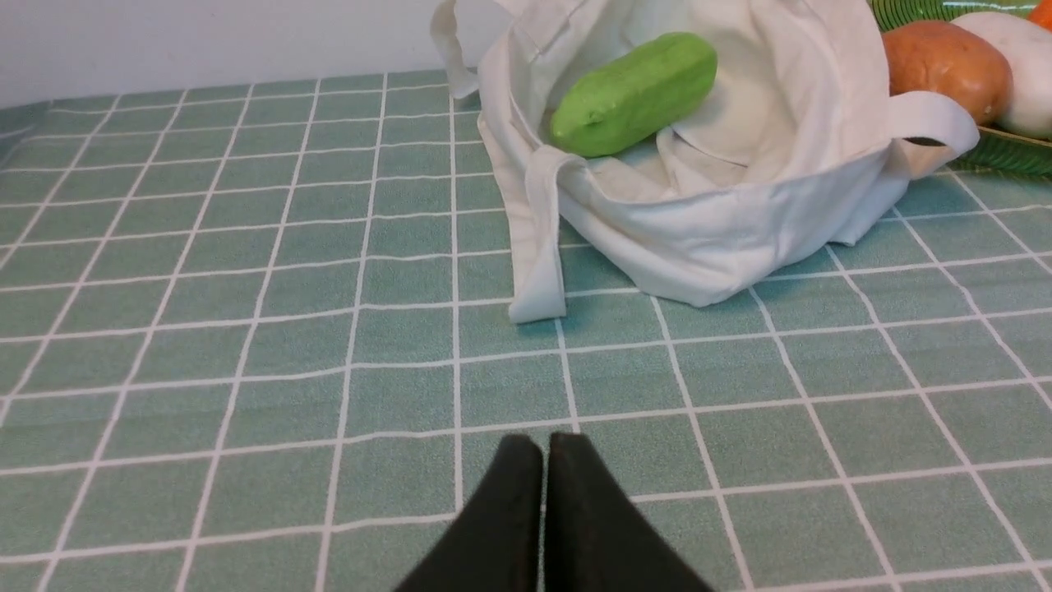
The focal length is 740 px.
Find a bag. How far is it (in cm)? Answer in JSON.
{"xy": [819, 130], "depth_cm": 35.0}
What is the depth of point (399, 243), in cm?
38.4
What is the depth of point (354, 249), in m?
0.38
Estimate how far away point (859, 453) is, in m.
0.28
